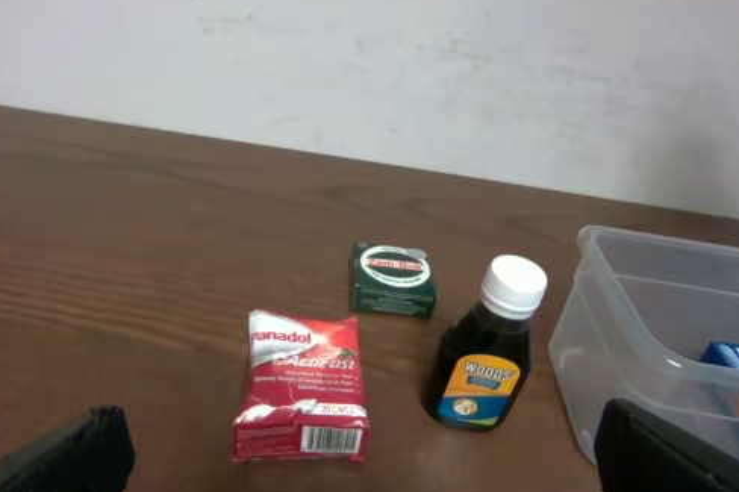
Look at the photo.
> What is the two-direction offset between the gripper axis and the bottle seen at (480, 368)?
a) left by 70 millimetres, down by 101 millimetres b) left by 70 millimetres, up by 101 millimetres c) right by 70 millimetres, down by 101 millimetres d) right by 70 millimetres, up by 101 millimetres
c
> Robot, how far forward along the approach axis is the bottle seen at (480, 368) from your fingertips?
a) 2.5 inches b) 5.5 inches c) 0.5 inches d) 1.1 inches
b
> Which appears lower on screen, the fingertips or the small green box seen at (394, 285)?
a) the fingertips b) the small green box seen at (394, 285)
a
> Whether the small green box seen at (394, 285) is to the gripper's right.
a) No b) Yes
b
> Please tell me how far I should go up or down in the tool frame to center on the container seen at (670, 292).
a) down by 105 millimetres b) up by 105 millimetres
a
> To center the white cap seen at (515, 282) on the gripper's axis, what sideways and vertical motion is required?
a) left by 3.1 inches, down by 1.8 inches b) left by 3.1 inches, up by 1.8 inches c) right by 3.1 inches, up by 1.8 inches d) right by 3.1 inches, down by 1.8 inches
d
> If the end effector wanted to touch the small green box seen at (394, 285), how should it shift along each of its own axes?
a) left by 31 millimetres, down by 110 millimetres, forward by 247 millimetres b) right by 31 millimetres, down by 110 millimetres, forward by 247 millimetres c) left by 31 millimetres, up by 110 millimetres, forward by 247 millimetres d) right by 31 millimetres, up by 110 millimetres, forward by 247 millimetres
b
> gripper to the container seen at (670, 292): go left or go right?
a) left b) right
b
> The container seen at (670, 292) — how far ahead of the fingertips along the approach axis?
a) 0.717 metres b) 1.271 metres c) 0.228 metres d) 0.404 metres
c
